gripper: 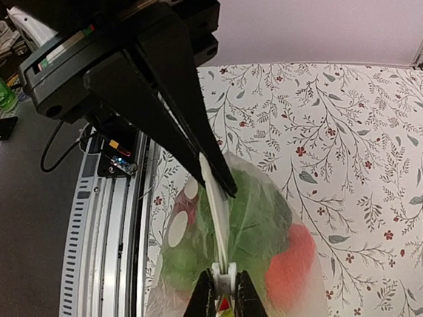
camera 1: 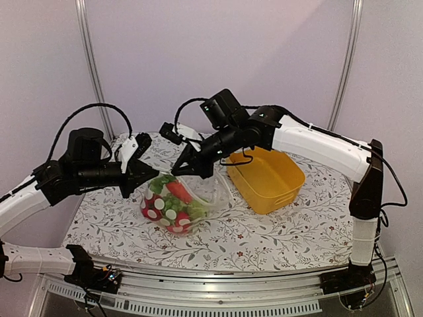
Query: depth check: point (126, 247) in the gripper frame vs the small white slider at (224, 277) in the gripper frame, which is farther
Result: point (126, 247) in the gripper frame
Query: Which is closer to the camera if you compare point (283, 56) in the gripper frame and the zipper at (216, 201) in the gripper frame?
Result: zipper at (216, 201) in the gripper frame
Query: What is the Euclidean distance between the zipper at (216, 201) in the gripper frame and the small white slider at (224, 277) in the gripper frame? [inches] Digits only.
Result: 1.2
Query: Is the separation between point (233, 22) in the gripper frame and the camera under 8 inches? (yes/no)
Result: no
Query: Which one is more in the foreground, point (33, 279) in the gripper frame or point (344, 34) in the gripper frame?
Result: point (33, 279) in the gripper frame
